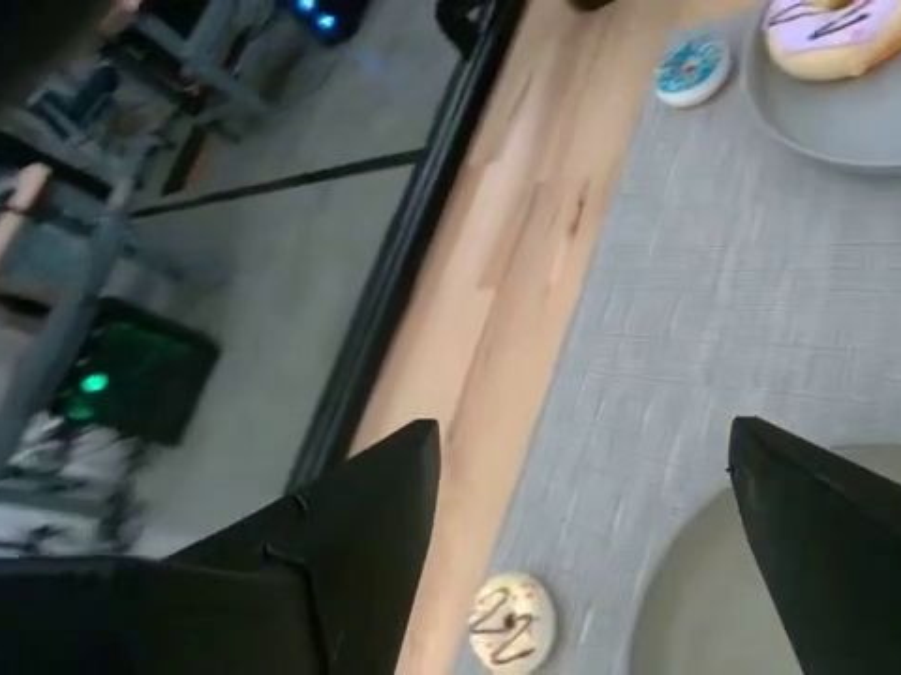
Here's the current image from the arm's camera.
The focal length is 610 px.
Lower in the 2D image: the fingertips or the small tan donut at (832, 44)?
The fingertips.
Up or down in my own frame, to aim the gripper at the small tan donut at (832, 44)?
Up.
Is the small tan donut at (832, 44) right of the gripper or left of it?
Right.
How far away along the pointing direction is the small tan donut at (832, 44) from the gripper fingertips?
Approx. 9.7 in.
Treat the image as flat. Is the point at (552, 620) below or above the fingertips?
Below.
